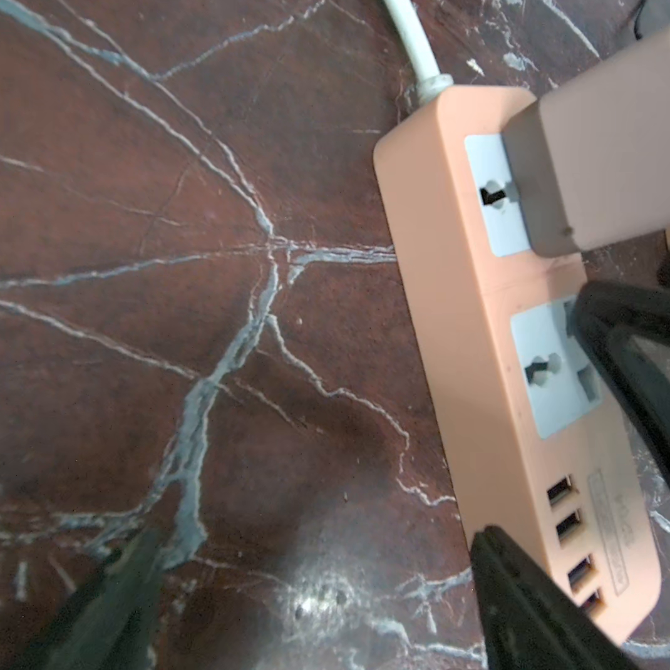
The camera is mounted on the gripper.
At what distance from the camera does the power strip at pixel x=530, y=421 appear in centimetres?
Answer: 11.6 centimetres
Estimate the straight-line distance from the gripper tips to the adapter at pixel x=622, y=154. Give it in centimetres.
Answer: 11.2 centimetres
Please check if the fingers are aligned to the power strip at pixel x=530, y=421 within 2 centimetres.
Answer: no
